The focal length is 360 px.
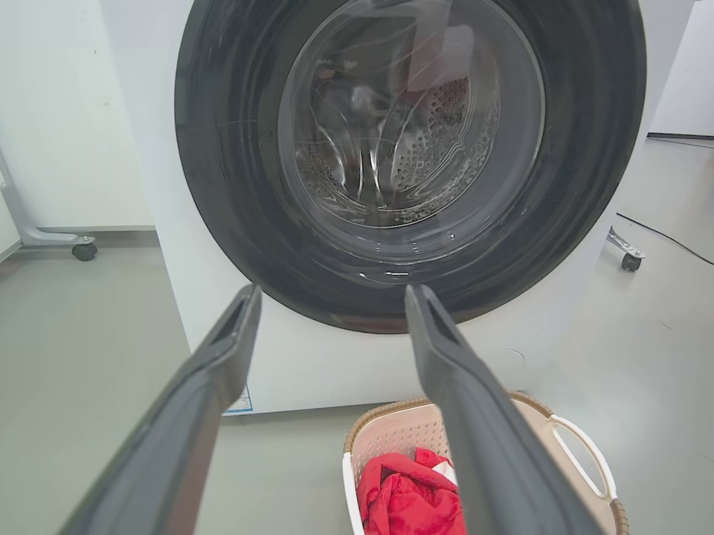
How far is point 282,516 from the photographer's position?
1.591 feet

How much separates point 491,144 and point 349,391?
0.430 m

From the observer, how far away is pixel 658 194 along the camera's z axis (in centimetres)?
179.1

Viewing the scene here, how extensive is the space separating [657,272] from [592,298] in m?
0.340

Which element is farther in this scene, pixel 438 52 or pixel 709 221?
pixel 709 221

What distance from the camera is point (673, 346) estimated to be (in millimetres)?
857

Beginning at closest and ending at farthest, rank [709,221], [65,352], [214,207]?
[214,207]
[65,352]
[709,221]

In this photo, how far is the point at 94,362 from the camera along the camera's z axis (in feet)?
2.303

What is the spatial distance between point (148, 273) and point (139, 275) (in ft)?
0.078

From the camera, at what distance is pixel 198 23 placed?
301 mm

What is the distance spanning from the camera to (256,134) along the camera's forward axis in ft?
1.207

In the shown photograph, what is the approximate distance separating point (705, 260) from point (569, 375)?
0.911 m

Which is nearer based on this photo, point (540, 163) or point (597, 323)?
point (540, 163)

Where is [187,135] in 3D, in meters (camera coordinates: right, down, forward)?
(-0.164, -0.129, 0.345)

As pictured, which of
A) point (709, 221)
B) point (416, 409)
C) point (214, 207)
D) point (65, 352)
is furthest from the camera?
point (709, 221)

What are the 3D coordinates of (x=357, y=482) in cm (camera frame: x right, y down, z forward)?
(0.1, 27.6, 45.0)

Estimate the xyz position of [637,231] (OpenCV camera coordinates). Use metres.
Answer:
(1.043, -0.134, 1.399)

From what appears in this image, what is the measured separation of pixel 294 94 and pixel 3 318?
3.099 feet

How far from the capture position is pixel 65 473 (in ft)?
1.662

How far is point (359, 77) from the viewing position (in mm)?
397

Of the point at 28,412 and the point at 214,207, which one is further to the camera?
the point at 28,412

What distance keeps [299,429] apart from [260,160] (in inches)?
17.85

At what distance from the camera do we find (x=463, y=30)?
0.372 metres
